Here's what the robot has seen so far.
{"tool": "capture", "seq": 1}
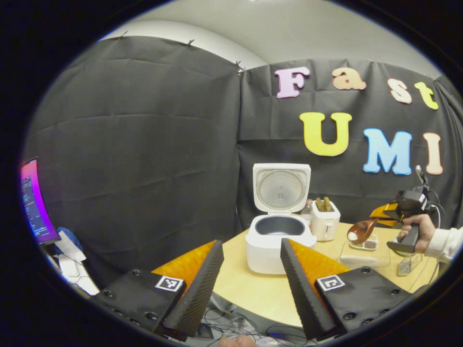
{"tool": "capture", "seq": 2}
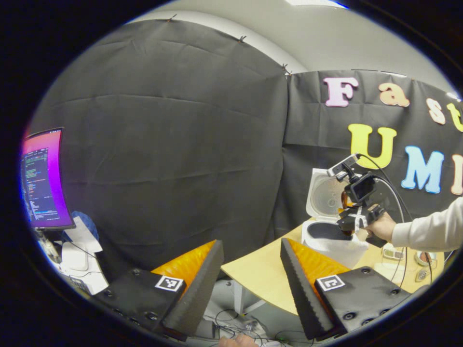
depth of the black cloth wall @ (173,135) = 65.7 cm
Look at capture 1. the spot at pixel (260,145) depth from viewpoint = 117.3 cm
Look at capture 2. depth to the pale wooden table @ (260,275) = 45.7 cm
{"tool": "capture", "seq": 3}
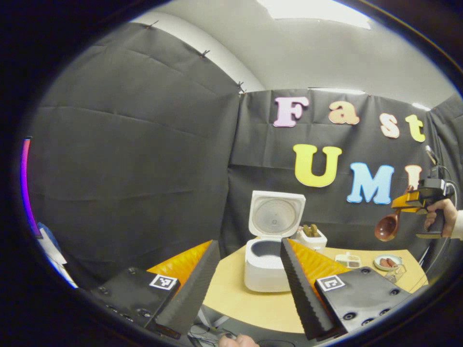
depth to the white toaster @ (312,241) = 63.6 cm
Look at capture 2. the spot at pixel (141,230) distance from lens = 61.8 cm
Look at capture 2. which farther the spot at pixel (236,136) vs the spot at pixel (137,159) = the spot at pixel (236,136)
